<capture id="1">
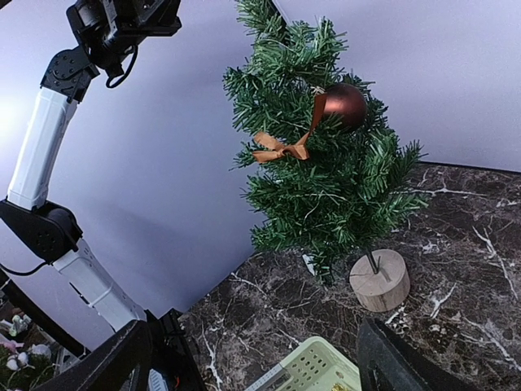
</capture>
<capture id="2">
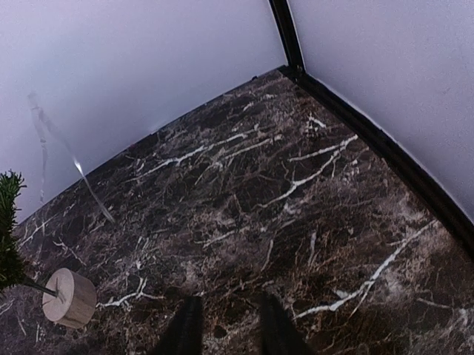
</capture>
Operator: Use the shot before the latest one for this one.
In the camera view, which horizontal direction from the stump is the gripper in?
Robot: left
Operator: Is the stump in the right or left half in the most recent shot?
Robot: left
